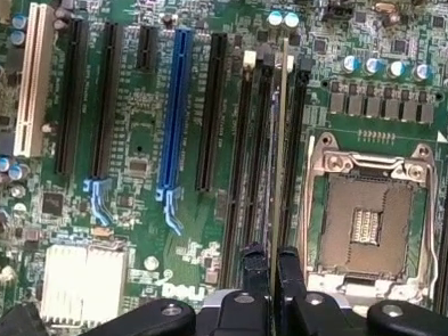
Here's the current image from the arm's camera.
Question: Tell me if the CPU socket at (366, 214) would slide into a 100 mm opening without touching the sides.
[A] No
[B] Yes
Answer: [B]

